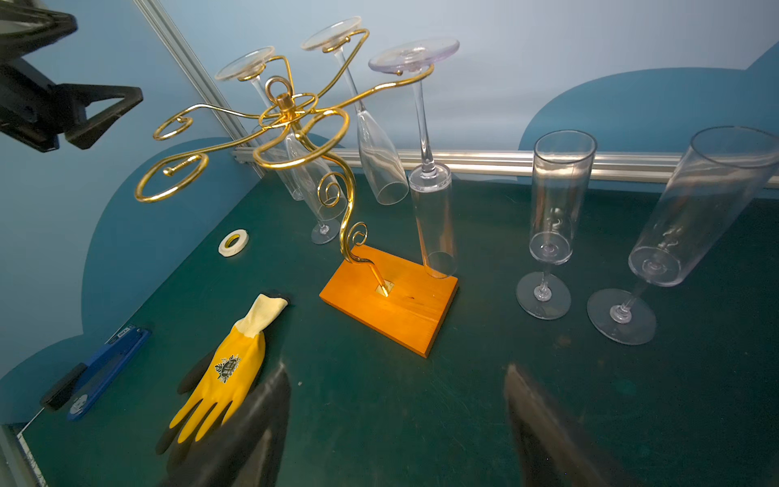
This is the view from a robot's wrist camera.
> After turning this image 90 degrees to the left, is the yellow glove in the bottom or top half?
Bottom.
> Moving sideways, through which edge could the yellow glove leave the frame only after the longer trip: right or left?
Right.
